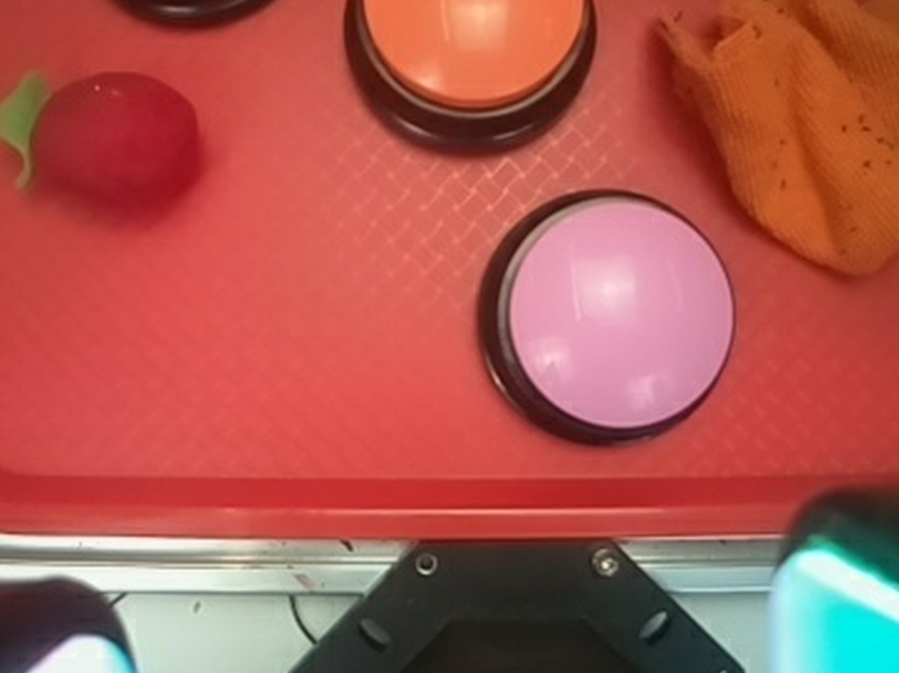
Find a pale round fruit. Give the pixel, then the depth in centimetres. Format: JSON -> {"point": null, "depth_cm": null}
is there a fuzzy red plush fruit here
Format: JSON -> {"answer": true}
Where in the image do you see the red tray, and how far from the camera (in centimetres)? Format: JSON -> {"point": [273, 424], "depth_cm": 27.9}
